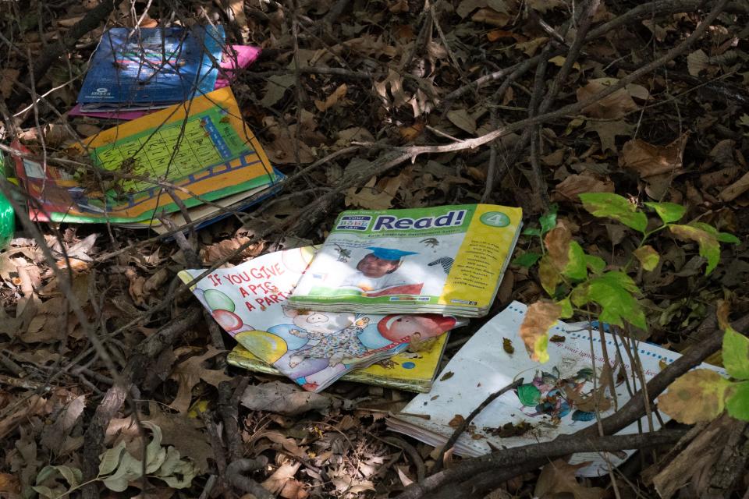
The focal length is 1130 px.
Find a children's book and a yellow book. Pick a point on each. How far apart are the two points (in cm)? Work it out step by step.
Children's book: pixel (537, 393), depth ≈ 100.6 cm
Yellow book: pixel (374, 374), depth ≈ 104.5 cm
Offset in the image plane ≈ 14.6 cm
Depth offset = 104.5 - 100.6 = 3.9 cm
Total distance = √(offset in the image plane² + depth offset²) = √(14.6² + 3.9²) = 15.1 cm
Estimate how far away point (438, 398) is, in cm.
101.8
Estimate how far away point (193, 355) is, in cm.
108.8
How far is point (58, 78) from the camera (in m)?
1.423
